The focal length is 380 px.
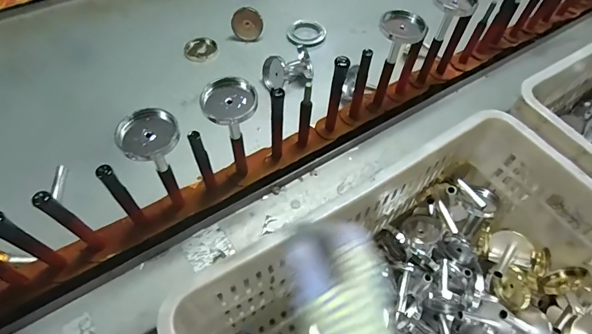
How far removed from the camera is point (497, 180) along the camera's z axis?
595mm

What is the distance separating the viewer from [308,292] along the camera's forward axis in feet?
0.963

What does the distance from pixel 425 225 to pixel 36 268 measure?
582 millimetres

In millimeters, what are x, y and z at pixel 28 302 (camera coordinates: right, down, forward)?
(-328, 165, 475)

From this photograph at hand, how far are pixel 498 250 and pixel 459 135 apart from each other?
21.5 centimetres

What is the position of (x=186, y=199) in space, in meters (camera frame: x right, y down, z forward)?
(-0.157, 0.046, 0.552)

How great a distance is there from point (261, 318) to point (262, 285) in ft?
0.550

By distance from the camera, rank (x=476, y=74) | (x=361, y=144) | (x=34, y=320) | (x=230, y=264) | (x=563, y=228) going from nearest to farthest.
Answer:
(x=230, y=264) → (x=34, y=320) → (x=563, y=228) → (x=361, y=144) → (x=476, y=74)

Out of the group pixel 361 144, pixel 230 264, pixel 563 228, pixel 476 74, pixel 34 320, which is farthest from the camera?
pixel 476 74

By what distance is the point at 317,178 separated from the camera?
0.605m

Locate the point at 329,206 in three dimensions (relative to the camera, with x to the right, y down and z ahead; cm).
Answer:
(4.0, 4.7, 46.0)

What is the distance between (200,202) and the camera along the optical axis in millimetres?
557

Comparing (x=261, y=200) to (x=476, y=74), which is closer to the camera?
(x=261, y=200)

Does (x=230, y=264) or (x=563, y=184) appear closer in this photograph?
(x=230, y=264)

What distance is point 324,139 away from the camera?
627 mm

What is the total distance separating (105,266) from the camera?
50.8 cm

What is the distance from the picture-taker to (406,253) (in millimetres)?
607

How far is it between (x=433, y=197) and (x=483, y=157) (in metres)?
0.096

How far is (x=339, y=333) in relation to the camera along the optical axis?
0.278m

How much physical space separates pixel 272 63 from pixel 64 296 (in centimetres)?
48.7

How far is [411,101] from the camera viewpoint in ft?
2.309

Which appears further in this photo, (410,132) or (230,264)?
(410,132)

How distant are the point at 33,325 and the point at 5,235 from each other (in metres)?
0.142
